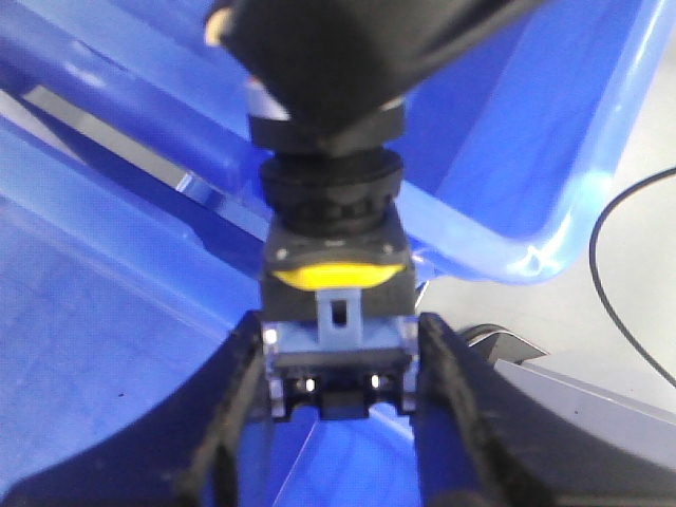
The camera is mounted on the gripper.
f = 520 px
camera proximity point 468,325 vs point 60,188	Point 60,188.
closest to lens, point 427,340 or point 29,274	Point 427,340.
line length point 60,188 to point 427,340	12.6cm.
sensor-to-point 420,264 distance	20.1cm.
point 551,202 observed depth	18.2cm.
